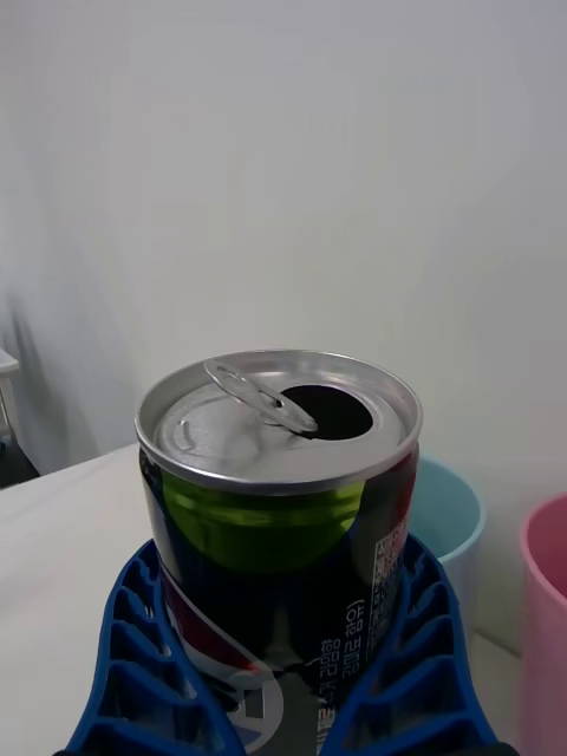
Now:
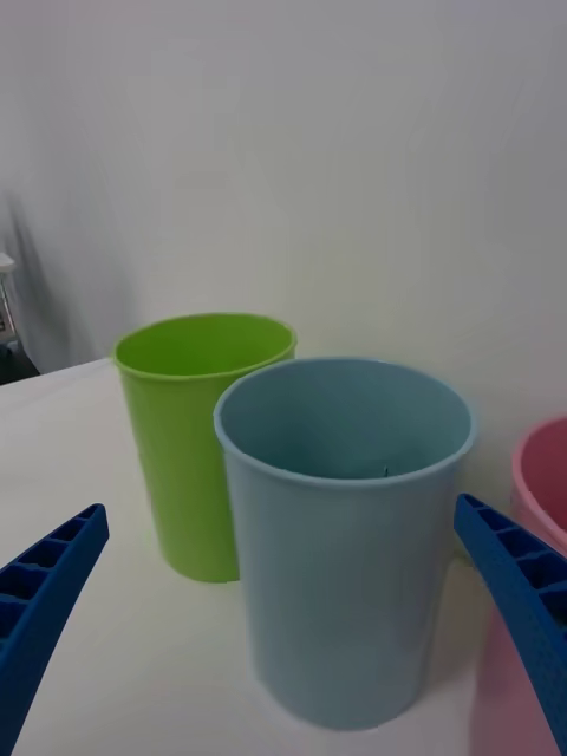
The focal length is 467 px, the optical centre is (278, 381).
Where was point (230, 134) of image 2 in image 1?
[231, 249]
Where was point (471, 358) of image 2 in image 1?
[469, 440]
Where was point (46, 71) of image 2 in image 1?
[54, 194]
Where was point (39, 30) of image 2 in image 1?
[50, 162]
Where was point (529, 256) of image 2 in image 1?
[509, 352]
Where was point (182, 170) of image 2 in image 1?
[185, 278]
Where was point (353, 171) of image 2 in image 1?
[346, 281]
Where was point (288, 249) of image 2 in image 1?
[290, 347]
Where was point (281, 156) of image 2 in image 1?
[279, 268]
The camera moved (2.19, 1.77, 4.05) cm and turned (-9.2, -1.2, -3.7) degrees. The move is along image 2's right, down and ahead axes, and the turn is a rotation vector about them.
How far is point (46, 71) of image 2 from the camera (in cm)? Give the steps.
Match in image 1: (54, 194)
Lens distortion: too large to triangulate
Depth by eye ≈ 106.0 cm
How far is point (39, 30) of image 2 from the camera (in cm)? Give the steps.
Match in image 1: (50, 162)
Lens distortion: too large to triangulate
Depth by eye ≈ 101.4 cm
